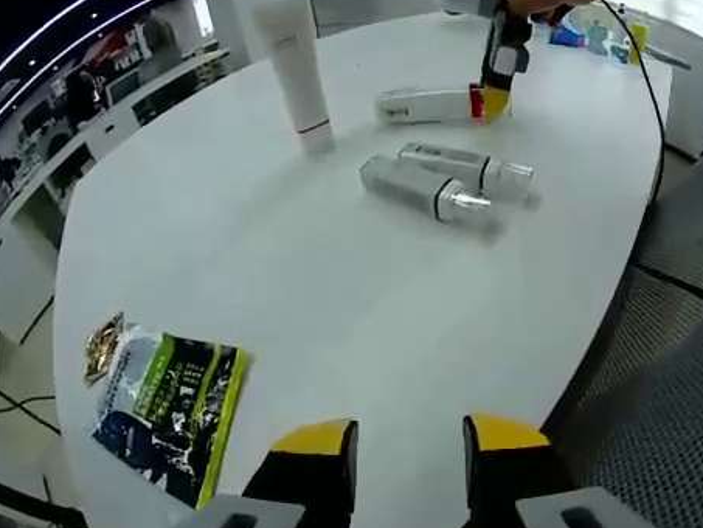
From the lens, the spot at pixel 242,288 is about 10.0 inches away.
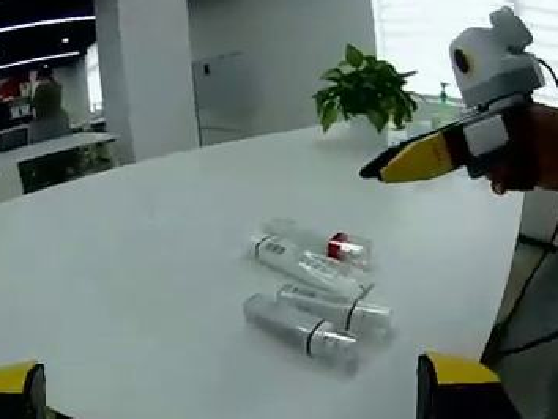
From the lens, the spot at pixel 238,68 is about 127.7 inches away.
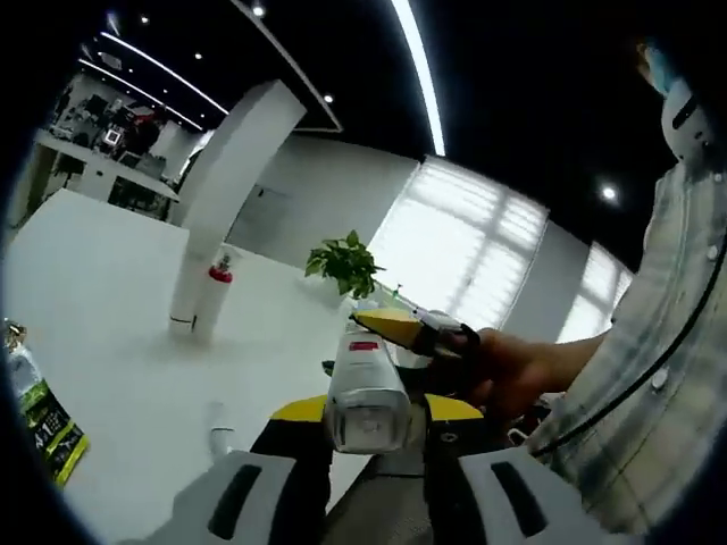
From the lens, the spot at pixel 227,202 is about 91.2 inches away.
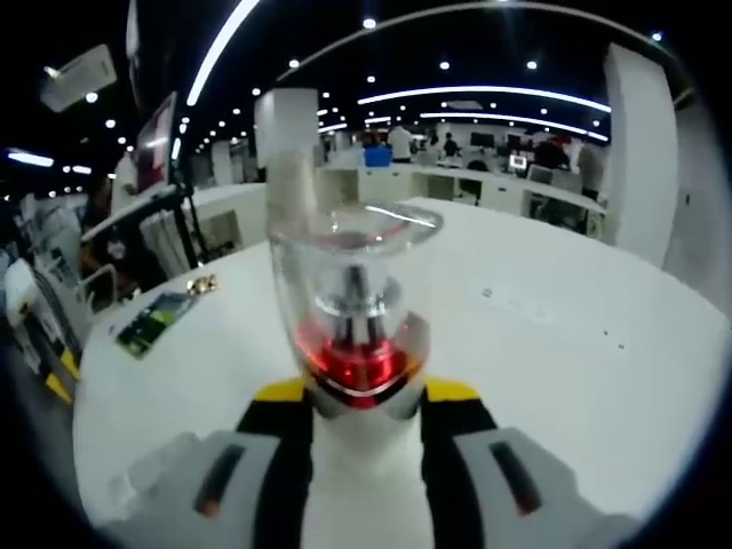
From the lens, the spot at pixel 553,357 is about 7.5 inches away.
